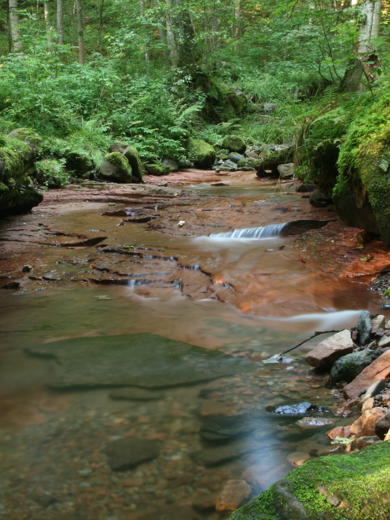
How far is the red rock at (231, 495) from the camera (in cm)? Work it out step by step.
Opposite edges: (218, 496), (250, 496)
Actual size ≈ 16.3 cm
Size in pixels = 250 − 218 = 32 px
Focal length ≈ 460 px
Distance from the camera = focal length × actual size / size in pixels = 460 × 16.3 / 32 = 234.3 cm
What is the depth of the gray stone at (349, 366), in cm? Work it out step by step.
Opposite edges: (327, 387), (369, 349)
Actual size ≈ 41.8 cm
Size in pixels = √((369 − 327)² + (387 − 349)²) = 57 px
Distance from the camera = focal length × actual size / size in pixels = 460 × 41.8 / 57 = 337.3 cm
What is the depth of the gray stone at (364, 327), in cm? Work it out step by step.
Opposite edges: (364, 310), (362, 345)
Actual size ≈ 29.7 cm
Size in pixels = √((364 − 362)² + (345 − 310)²) = 35 px
Distance from the camera = focal length × actual size / size in pixels = 460 × 29.7 / 35 = 390.3 cm
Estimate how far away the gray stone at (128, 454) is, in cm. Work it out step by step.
Opposite edges: (109, 461), (158, 442)
Actual size ≈ 32.1 cm
Size in pixels = √((158 − 109)² + (461 − 442)²) = 53 px
Distance from the camera = focal length × actual size / size in pixels = 460 × 32.1 / 53 = 278.6 cm
